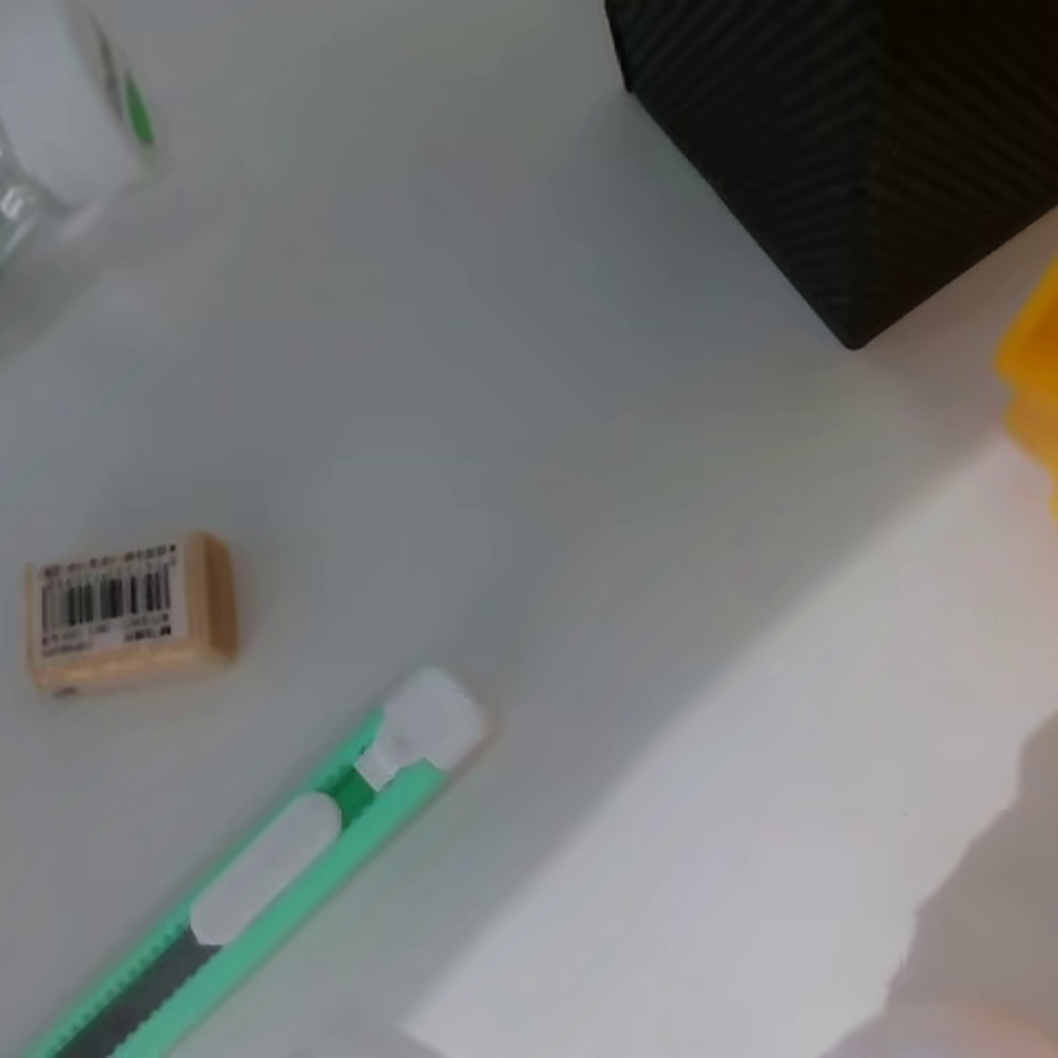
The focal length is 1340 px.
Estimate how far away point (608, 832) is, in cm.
21.5
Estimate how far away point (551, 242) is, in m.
0.248
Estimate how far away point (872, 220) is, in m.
0.192
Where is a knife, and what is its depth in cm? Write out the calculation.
Position in the image: (265, 901)
Edges: (228, 854), (296, 924)
Apparent size = √((296 − 228)² + (924 − 854)²) = 98 px
Actual size ≈ 1.5 cm
Distance from the camera = focal length × actual size ÷ apparent size = 1340 × 1.5 ÷ 98 = 20.5 cm
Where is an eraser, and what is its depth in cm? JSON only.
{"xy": [134, 617], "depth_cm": 22.3}
